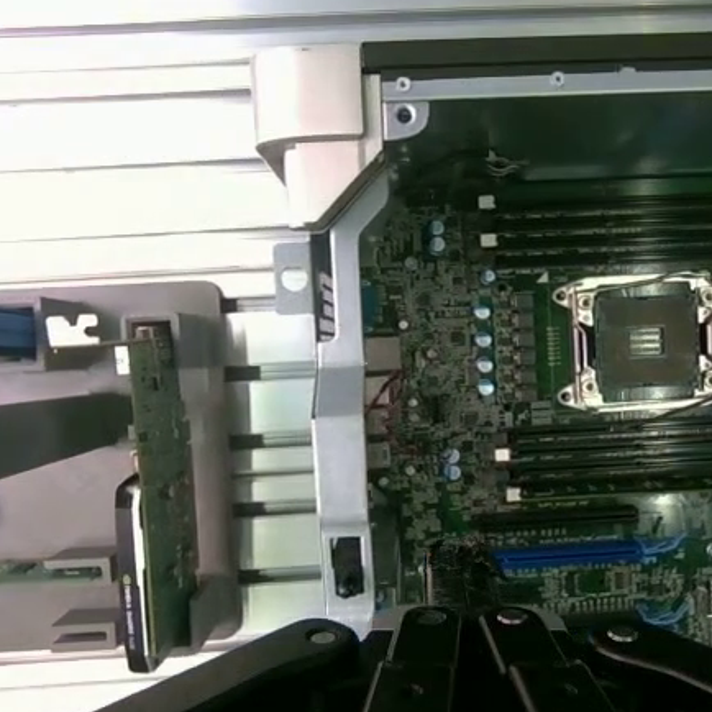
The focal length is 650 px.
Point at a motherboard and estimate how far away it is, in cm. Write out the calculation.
Pixel: (627, 386)
Edges: (623, 182), (628, 609)
Apparent span = sqrt((628 - 623)^2 + (609 - 182)^2) = 427 px
True span ≈ 23.9 cm
Distance = focal length * true span / apparent span = 650 * 23.9 / 427 = 36.4 cm
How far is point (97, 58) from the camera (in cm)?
36.7
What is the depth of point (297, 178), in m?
0.21
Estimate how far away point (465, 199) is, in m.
0.35
